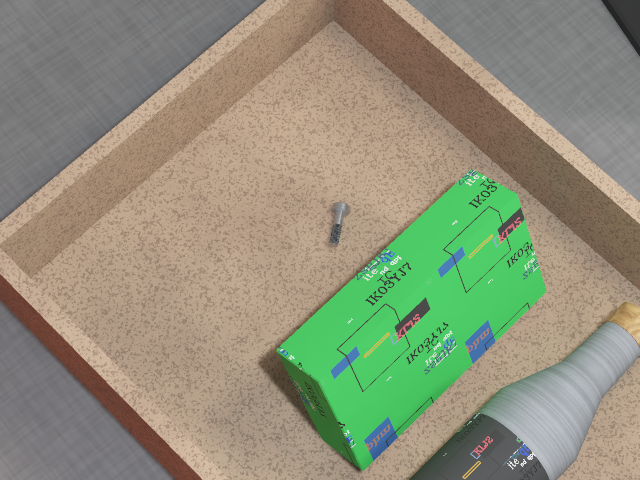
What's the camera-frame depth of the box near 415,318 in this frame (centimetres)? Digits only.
91.5
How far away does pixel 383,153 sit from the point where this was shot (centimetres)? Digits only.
104.5
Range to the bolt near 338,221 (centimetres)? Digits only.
101.6
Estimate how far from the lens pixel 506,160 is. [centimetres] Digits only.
103.0
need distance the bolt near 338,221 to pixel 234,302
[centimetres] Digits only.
8.3
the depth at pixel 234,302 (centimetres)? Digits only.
100.2
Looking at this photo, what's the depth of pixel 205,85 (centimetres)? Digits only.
99.8
